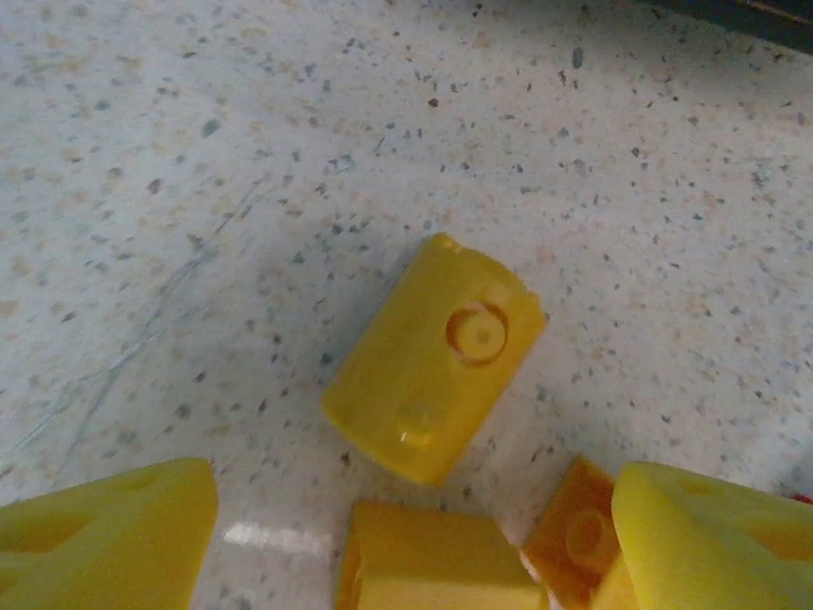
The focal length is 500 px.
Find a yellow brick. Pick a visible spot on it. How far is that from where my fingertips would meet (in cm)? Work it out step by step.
Where the fingertips would meet: pixel (413, 486), depth ~ 9.3 cm
Yellow brick: pixel (438, 559), depth ~ 10.6 cm
Forward = object depth - fingertip depth = 10.6 - 9.3 = 1.3 cm
Right of the fingertips ~ 0.6 cm
Down from the fingertips ~ 2.1 cm
Straight-line distance = sqrt(forward**2 + right**2 + down**2) = sqrt(1.3**2 + 0.6**2 + 2.1**2) = 2.5 cm
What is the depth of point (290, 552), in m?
0.125
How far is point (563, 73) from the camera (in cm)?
12.9
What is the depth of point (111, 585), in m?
0.064
